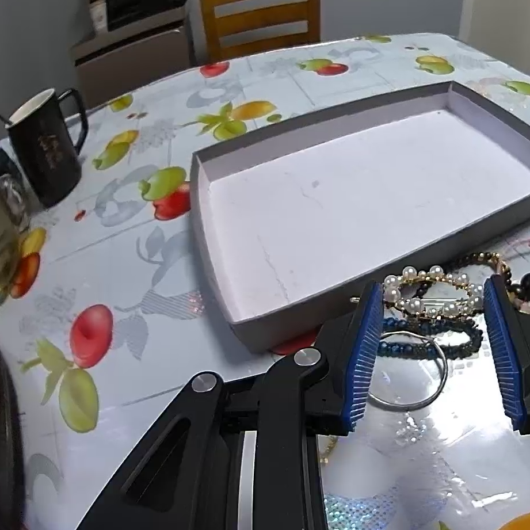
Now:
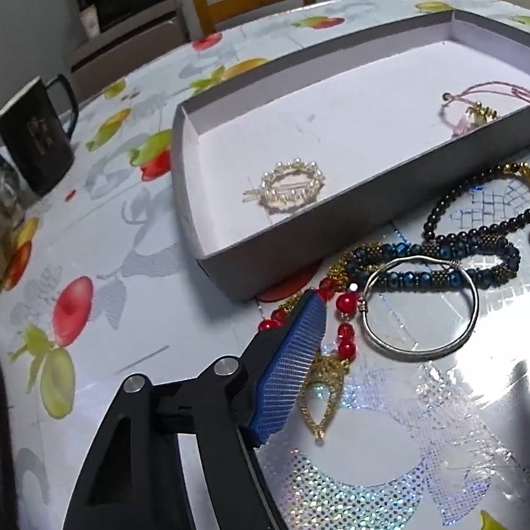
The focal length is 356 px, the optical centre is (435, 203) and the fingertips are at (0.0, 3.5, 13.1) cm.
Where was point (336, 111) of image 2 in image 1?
[338, 178]
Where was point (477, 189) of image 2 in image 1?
[454, 272]
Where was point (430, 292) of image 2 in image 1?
[411, 359]
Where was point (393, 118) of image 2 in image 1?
[388, 194]
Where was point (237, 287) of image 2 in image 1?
[254, 340]
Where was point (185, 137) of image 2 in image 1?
[199, 187]
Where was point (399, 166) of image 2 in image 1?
[393, 261]
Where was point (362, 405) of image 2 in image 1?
[355, 440]
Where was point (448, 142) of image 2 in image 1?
[433, 242]
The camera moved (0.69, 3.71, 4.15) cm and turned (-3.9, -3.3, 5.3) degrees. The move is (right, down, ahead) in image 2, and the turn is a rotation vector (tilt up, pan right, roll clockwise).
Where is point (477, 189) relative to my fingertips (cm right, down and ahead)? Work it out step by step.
Match in image 1: (454, 272)
Lens distortion: small
With the camera's turn undone = (454, 272) rotated by (3.9, 3.3, -5.3) degrees = (479, 244)
Parallax in y = 244 − 189 = 55 px
Pixels from centre = 244 − 203 = 41 px
Depth = (focal length × move down − pixels from centre × move ahead) / parallax = (356 × 3.71 − 41 × 4.15) / 55 = (1320.76 − 170.15) / 55 = 1150.61 / 55 = 20.9 cm
Right of the camera = (x − centre x) × depth / focal length = (477 − 435) × 20.9 / 356 = 2.5 cm
Down from the camera = (y − centre y) × depth / focal length = (189 − 203) × 20.9 / 356 = -0.8 cm
Offset = (right, down, depth) − fingertips = (2.5, -0.8, 20.9) − (0.0, 3.5, 13.1) = (2.5, -4.3, 7.8) cm
Is that point where the fingertips would close? no
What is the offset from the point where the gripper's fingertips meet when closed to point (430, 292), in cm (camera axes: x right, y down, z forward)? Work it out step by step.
Match in image 1: (411, 359)
Lens distortion: too large to triangulate
Depth by eye ≈ 15.5 cm
Right of the camera = (x − centre x) × depth / focal length = (430 − 435) × 15.5 / 356 = -0.2 cm
Down from the camera = (y − centre y) × depth / focal length = (292 − 203) × 15.5 / 356 = 3.9 cm
Offset = (right, down, depth) − fingertips = (-0.2, 3.9, 15.5) − (0.0, 3.5, 13.1) = (-0.2, 0.4, 2.4) cm
Is that point where the fingertips would close? no
